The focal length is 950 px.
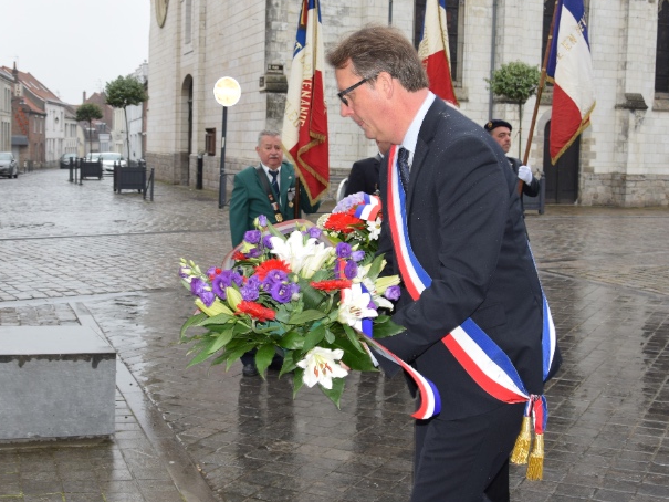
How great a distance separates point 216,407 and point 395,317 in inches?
147

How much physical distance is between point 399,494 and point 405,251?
222 centimetres

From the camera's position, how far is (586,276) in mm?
12772

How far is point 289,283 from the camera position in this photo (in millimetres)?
2698

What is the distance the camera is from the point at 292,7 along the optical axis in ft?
88.0

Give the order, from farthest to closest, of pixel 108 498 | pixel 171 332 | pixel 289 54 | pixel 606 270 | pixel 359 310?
pixel 289 54 > pixel 606 270 > pixel 171 332 > pixel 108 498 > pixel 359 310

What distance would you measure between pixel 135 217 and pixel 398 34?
61.8 ft

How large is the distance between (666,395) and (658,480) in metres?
1.84

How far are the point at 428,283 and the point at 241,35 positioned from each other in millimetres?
27094

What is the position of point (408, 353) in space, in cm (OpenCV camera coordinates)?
(21, 29, 269)

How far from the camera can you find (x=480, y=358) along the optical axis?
111 inches

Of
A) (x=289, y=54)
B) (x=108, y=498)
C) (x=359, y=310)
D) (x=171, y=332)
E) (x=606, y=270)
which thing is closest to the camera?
(x=359, y=310)

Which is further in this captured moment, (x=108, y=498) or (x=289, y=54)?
(x=289, y=54)

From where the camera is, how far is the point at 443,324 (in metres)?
2.64

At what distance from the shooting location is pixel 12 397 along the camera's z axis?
520cm

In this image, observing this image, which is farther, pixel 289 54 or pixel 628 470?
pixel 289 54

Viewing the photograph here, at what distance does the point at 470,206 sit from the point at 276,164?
16.9ft

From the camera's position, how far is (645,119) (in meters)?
30.4

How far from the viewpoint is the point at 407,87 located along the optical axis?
2872mm

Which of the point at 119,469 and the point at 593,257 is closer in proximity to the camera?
the point at 119,469

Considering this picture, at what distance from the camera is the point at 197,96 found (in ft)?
112

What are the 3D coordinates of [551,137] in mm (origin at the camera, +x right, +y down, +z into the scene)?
(2023, -1060, 8837)

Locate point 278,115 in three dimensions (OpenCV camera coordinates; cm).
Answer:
(-160, -385, 2675)
